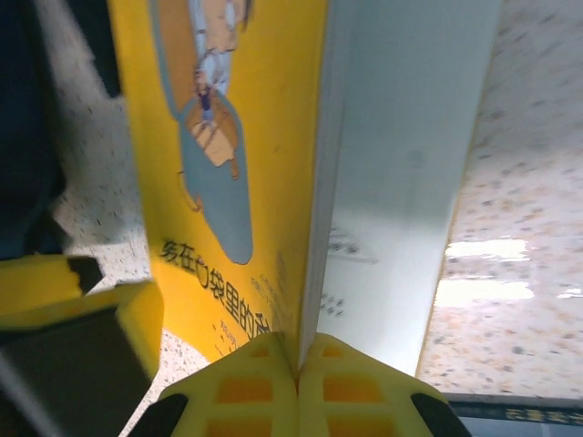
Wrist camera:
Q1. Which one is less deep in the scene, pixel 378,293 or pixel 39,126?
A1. pixel 378,293

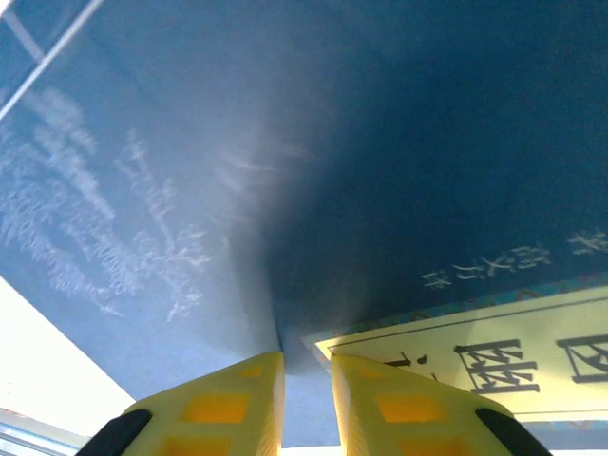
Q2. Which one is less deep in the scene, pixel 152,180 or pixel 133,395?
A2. pixel 152,180

